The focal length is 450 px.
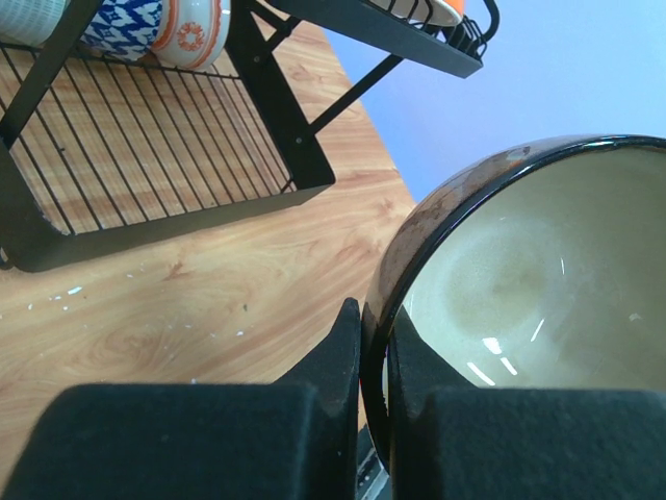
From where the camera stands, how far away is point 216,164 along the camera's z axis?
448 millimetres

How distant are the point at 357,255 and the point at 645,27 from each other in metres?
0.53

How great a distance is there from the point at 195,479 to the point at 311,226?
0.49m

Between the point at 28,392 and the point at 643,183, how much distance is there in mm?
306

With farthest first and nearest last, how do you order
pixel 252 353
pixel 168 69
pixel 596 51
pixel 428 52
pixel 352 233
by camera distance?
1. pixel 596 51
2. pixel 352 233
3. pixel 168 69
4. pixel 252 353
5. pixel 428 52

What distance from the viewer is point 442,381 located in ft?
0.27

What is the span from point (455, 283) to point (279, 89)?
14.93 inches

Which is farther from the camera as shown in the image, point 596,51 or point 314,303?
point 596,51

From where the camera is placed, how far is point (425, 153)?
2.618 feet

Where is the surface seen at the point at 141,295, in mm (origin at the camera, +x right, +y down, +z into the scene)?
(-134, 32, 331)

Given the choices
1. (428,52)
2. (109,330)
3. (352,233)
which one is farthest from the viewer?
(352,233)

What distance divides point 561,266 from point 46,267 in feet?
0.90

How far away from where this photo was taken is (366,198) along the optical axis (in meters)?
0.65

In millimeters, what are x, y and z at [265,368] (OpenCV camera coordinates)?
(-55, 99, 383)

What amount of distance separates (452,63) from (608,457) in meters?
0.32

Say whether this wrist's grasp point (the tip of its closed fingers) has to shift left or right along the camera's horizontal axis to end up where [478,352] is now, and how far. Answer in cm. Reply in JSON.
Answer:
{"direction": "right", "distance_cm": 4.0}

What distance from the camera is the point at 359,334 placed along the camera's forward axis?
4.45 inches

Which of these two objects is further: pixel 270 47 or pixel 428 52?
pixel 270 47

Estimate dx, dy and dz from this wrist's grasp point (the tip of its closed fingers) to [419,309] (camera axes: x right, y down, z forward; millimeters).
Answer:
(16, 1, 6)

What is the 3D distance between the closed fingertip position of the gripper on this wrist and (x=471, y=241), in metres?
0.04

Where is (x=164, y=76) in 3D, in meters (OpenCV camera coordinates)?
(-0.159, -0.166, 0.447)

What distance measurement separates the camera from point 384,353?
107 mm

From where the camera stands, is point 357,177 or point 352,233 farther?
point 357,177

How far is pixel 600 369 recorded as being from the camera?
0.16 metres

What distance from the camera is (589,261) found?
15.8cm

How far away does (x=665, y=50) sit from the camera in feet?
1.94

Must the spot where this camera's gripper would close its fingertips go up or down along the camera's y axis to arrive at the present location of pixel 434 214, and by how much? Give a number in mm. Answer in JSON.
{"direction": "up", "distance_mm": 29}
